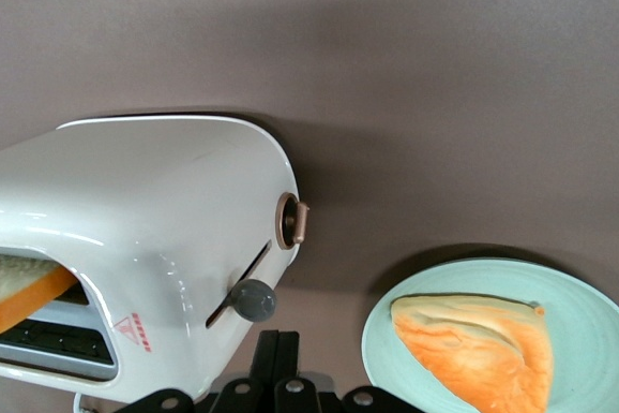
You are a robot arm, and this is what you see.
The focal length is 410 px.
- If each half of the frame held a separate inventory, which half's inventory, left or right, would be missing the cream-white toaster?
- right
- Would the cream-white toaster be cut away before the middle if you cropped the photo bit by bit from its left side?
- yes
